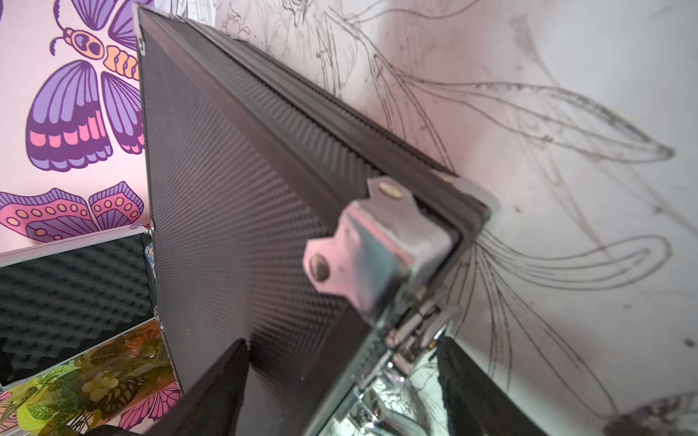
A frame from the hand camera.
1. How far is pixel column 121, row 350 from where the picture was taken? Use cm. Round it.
52 centimetres.
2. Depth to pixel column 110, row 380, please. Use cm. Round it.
48 centimetres.
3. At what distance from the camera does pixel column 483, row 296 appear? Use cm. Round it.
9 centimetres.
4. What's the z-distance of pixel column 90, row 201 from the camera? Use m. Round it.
0.43 metres.
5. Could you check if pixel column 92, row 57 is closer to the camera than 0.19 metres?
No.
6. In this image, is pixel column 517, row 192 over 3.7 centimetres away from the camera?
Yes.
